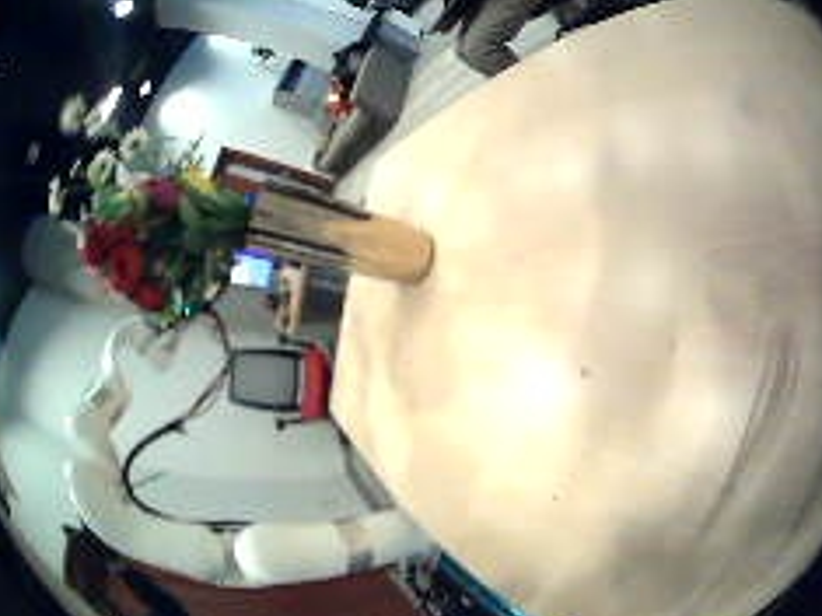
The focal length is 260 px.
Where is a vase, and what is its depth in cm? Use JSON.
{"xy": [299, 222], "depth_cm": 32.7}
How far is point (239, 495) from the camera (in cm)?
124.1
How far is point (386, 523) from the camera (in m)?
0.335
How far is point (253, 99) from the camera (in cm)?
306.7
